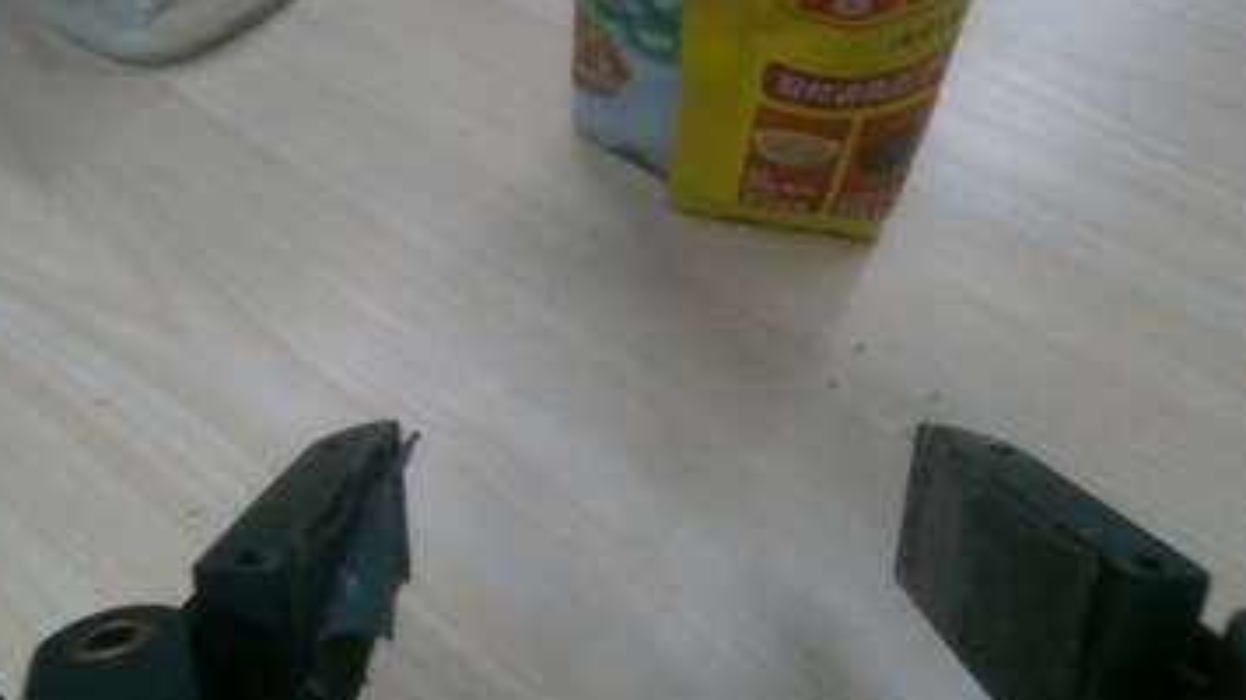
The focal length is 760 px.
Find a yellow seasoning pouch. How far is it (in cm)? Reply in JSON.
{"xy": [789, 103], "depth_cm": 13.0}
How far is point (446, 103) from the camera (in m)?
0.190
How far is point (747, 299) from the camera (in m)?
0.159
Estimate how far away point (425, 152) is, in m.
0.182
